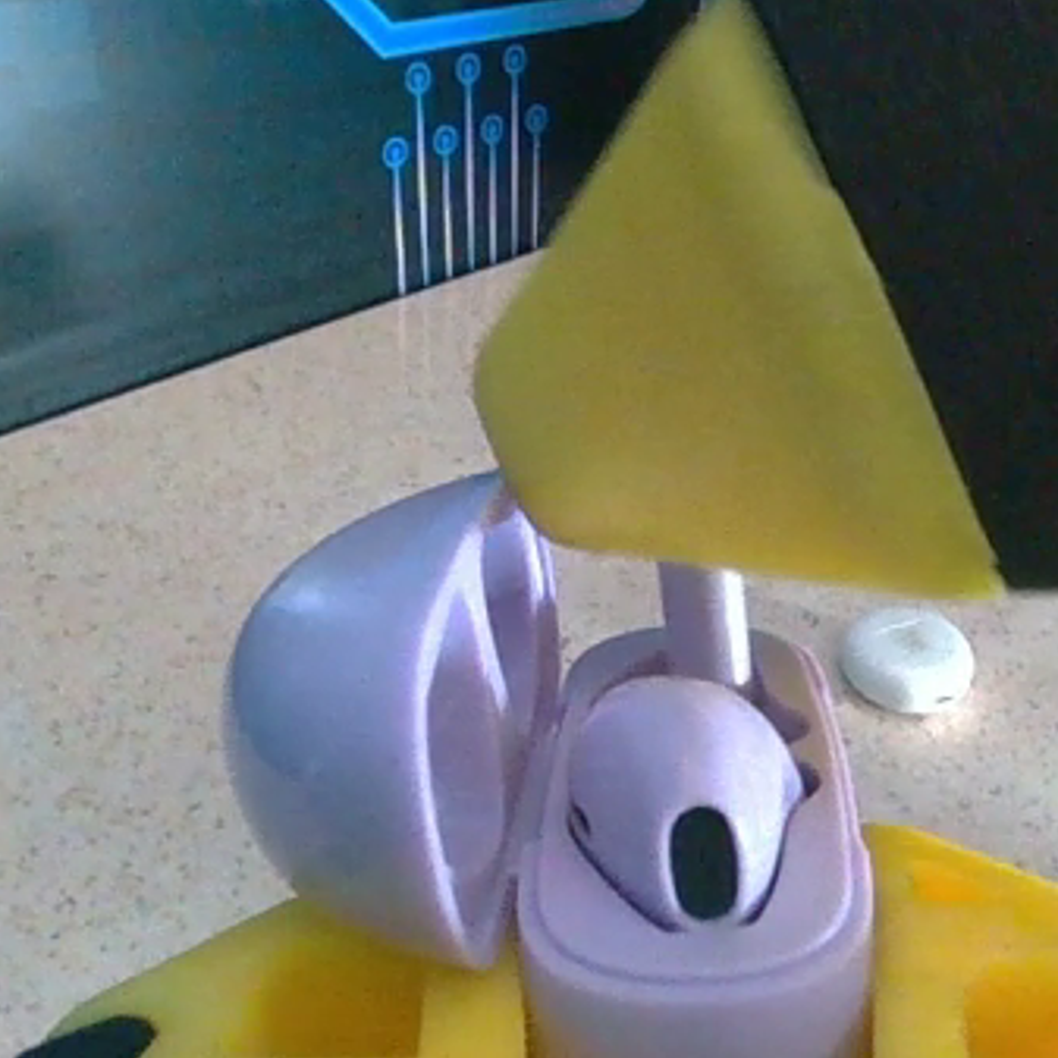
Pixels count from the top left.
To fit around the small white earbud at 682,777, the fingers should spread 1.3 centimeters.
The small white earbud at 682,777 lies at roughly 6.5 centimeters from the camera.
